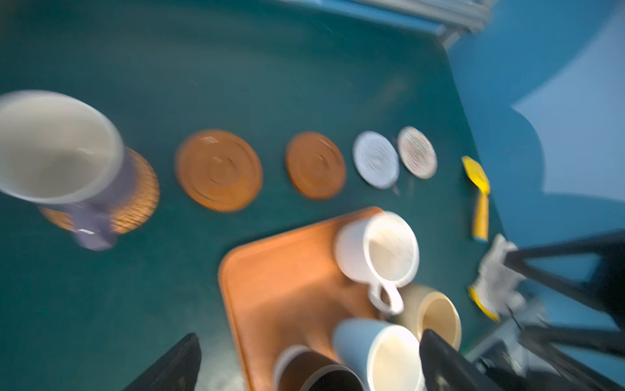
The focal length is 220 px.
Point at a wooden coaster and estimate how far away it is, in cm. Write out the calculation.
Location: (315, 163)
Edge pixels: (304, 132), (327, 198)
Size in the image = √((327 − 304)² + (198 − 132)²) = 70 px
True size ≈ 11.0 cm
Depth = focal length × true size / size in the image = 220 × 11.0 / 70 = 34.6 cm
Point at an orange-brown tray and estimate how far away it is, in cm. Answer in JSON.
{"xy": [289, 295], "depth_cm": 31.7}
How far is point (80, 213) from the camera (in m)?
0.18
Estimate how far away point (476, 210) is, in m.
0.53
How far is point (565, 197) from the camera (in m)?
0.48
